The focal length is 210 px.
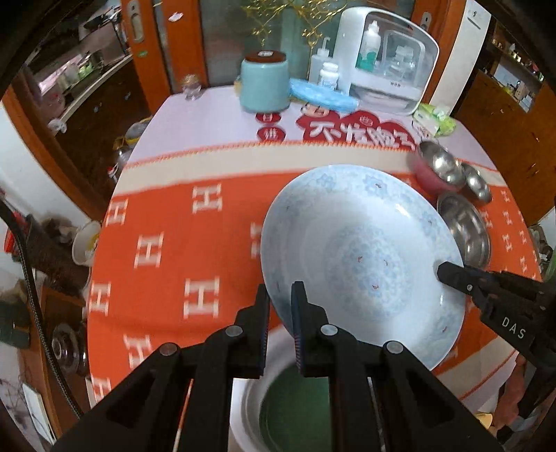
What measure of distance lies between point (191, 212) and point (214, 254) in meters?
0.078

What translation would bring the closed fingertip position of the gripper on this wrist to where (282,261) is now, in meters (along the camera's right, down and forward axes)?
(0.004, -0.018, 0.011)

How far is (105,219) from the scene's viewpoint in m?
0.286

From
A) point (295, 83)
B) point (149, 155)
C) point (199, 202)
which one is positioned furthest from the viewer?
point (295, 83)

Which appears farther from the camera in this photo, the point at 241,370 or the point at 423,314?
the point at 423,314

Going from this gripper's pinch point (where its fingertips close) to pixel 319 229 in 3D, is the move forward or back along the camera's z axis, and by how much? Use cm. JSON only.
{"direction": "forward", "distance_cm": 3.6}

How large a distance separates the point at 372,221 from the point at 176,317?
0.243m

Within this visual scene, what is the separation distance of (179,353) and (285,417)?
7.94 inches

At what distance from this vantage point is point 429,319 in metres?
0.134

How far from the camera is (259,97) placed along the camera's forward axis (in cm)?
38.2

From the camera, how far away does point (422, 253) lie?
16.4 cm

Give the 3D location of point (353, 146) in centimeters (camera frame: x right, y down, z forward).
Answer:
(15.5, -17.8, 38.2)

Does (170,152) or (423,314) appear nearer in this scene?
(423,314)

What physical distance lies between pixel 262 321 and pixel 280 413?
7.34 inches

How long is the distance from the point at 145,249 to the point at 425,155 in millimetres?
512

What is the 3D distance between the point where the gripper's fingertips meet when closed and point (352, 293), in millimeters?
59

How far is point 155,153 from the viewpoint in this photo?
0.357 meters

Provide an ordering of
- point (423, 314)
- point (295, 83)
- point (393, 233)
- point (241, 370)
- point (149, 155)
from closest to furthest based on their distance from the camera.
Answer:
point (241, 370) → point (423, 314) → point (393, 233) → point (149, 155) → point (295, 83)

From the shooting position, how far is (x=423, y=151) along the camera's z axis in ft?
1.037

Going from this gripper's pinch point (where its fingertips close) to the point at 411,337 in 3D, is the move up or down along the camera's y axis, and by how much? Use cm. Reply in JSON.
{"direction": "down", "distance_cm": 4.6}

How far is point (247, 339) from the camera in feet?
0.247

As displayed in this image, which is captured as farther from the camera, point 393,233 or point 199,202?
point 199,202

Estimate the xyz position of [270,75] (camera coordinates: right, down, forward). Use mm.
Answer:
(-13, -316, 337)

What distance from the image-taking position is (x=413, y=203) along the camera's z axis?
0.174 m

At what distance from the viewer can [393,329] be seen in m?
0.138

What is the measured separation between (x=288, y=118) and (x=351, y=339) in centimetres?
45.8

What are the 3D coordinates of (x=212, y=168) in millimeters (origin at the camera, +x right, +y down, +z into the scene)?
(-109, -112, 337)
